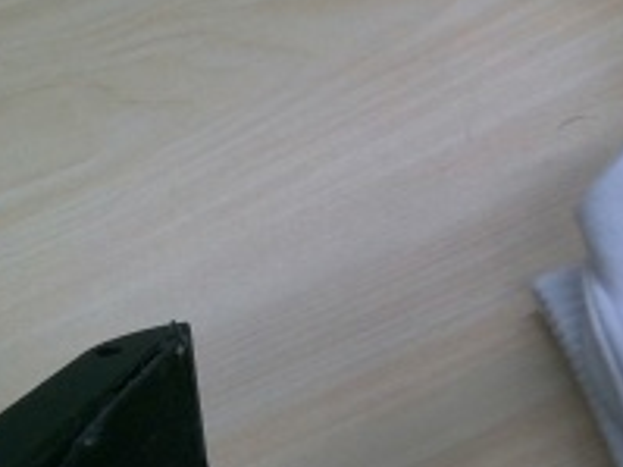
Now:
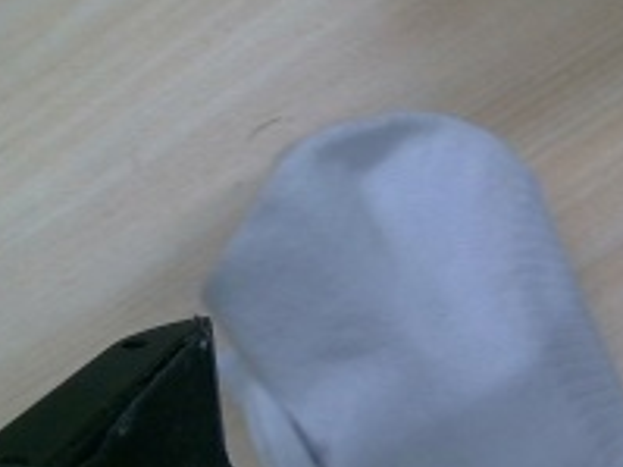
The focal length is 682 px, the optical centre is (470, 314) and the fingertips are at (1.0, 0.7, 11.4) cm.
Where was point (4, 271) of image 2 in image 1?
[357, 201]
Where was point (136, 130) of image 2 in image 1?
[471, 110]
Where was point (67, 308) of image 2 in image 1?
[401, 237]
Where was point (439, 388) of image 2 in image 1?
out of view
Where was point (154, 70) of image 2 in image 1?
[491, 69]
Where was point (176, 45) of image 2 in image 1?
[509, 53]
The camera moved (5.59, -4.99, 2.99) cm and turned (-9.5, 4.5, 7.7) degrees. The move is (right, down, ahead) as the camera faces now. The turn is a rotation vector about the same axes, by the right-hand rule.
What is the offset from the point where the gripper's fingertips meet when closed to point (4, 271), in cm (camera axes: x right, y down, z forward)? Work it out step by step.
In image 1: (357, 201)
Lens distortion: small
Without the rotation = (357, 201) rotated by (9.5, -4.5, -7.7) degrees = (272, 99)
Disparity in x = 272 - 4 = 268 px
Pixels from centre = 272 - 470 = -198 px
Depth = (focal length · move right - pixels from centre · move ahead) / disparity = (682 · 5.59 - (-198) · 2.99) / 268 = (3812.38 - (-592.02)) / 268 = 4404.4 / 268 = 16.4 cm
Right of the camera = (x - centre x) · depth / focal length = (4 - 470) · 16.4 / 682 = -11.2 cm
Down from the camera = (y - centre y) · depth / focal length = (271 - 314) · 16.4 / 682 = -1.0 cm
From the fingertips = (right, down, depth) - fingertips = (-11.2, -1.0, 16.4) - (1.0, 0.7, 11.4) = (-12.2, -1.7, 5.0) cm
Would the fingertips close on that exact spot? no
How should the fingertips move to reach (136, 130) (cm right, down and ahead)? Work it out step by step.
In image 1: (471, 110)
Lens distortion: small
Without the rotation = (471, 110) rotated by (9.5, -4.5, -7.7) degrees = (378, -16)
Disparity in x = 378 - 136 = 242 px
Pixels from centre = 378 - 470 = -92 px
Depth = (focal length · move right - pixels from centre · move ahead) / disparity = (682 · 5.59 - (-92) · 2.99) / 242 = (3812.38 - (-275.08)) / 242 = 4087.46 / 242 = 16.9 cm
Right of the camera = (x - centre x) · depth / focal length = (136 - 470) · 16.9 / 682 = -8.3 cm
Down from the camera = (y - centre y) · depth / focal length = (130 - 314) · 16.9 / 682 = -4.6 cm
From the fingertips = (right, down, depth) - fingertips = (-8.3, -4.6, 16.9) - (1.0, 0.7, 11.4) = (-9.3, -5.3, 5.5) cm
Would the fingertips close on that exact spot? no
